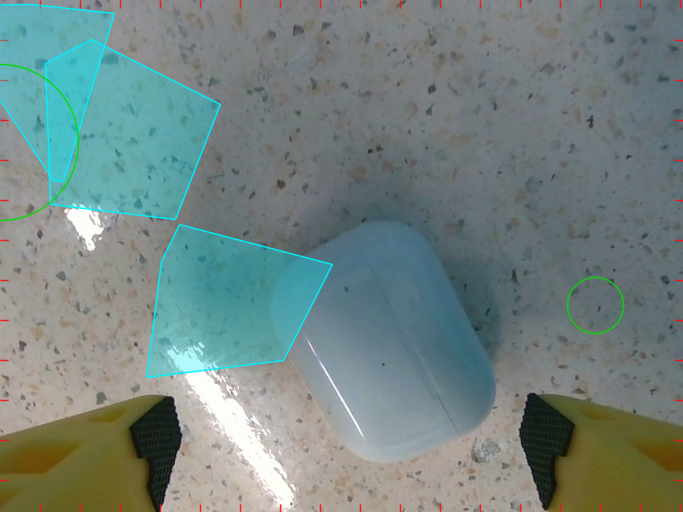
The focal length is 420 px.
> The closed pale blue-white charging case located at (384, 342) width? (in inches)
1.7
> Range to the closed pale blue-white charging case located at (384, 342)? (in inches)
3.9
